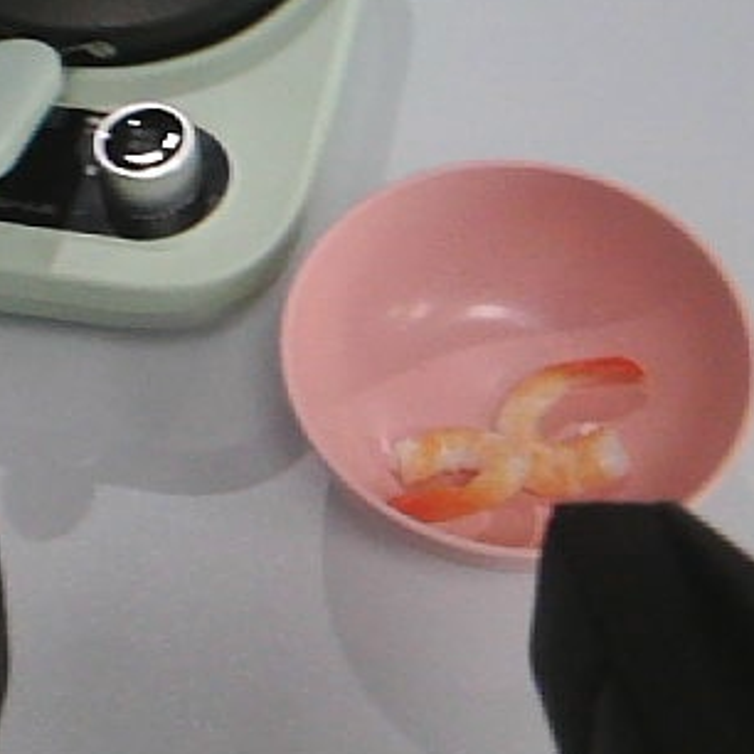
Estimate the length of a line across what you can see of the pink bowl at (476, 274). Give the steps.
Real span ≈ 13.1 cm
Edge pixels: (304, 429), (725, 275)
Span in the image = √((725 − 304)² + (429 − 275)²) = 448 px
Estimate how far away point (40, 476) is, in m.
0.397
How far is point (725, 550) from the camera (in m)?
0.093
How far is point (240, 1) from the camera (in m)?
0.415
